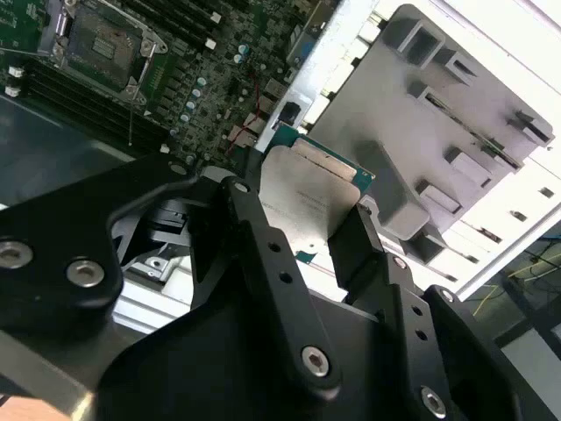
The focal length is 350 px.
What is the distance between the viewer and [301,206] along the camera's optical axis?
149mm

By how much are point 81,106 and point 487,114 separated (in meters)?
0.420

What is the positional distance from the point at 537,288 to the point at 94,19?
6.201 feet

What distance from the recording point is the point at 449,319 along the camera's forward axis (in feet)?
0.349

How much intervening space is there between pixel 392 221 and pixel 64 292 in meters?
0.241

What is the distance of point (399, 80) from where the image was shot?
0.345 meters

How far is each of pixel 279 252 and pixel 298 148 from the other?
0.062m

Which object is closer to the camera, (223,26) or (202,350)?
(202,350)

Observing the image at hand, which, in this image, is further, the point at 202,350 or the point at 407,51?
the point at 407,51

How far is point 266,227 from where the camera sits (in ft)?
0.313

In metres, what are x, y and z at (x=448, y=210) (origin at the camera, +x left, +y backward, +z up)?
(-0.200, -0.408, -0.002)

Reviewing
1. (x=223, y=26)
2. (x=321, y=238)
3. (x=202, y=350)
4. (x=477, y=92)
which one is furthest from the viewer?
(x=477, y=92)

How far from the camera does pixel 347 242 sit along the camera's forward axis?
145mm

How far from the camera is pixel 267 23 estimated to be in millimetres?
311

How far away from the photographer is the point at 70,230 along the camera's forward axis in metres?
0.070

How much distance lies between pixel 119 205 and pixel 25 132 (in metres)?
0.314

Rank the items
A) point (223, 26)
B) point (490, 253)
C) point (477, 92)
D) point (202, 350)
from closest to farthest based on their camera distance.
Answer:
1. point (202, 350)
2. point (223, 26)
3. point (477, 92)
4. point (490, 253)

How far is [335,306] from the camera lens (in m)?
0.091

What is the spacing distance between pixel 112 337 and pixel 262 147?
0.525 ft

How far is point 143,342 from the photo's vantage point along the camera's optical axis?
6.3 cm

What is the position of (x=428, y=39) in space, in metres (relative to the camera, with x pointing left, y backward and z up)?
(-0.130, -0.300, 0.147)

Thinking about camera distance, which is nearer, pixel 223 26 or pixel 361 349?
pixel 361 349

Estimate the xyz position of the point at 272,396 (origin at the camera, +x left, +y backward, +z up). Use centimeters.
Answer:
(0.1, -6.2, -3.4)
